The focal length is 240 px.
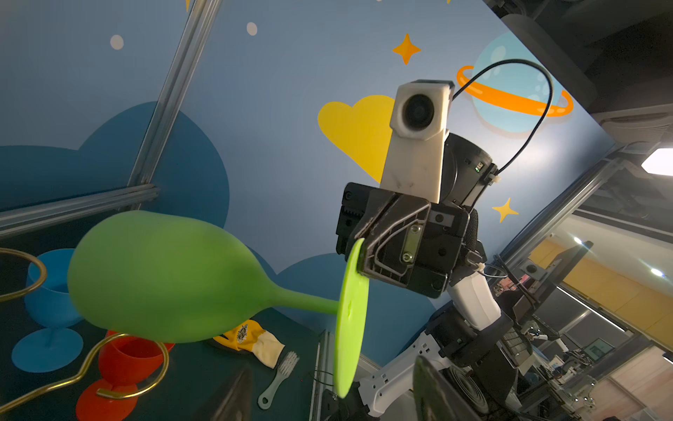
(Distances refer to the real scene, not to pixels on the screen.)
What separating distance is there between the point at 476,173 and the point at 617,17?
2.86 meters

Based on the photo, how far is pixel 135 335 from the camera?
5.39 inches

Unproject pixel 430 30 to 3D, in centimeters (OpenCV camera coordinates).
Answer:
(23.6, -45.2, 56.3)

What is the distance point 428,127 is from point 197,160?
701 mm

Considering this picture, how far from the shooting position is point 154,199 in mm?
724

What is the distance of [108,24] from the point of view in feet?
1.36

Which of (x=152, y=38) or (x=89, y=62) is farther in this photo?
(x=152, y=38)

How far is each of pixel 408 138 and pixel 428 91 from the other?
30mm

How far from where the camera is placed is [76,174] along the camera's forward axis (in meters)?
0.53

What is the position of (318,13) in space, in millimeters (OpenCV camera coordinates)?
(-31, -488, 560)

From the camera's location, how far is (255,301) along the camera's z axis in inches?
5.55

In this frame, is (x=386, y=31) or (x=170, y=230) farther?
(x=386, y=31)

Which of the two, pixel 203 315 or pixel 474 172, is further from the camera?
pixel 474 172

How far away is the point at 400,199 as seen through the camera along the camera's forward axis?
0.17 meters

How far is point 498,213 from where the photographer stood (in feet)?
2.29

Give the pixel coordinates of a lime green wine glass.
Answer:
(164, 277)

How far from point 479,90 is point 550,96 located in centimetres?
15.8

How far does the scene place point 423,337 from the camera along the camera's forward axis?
0.49 m
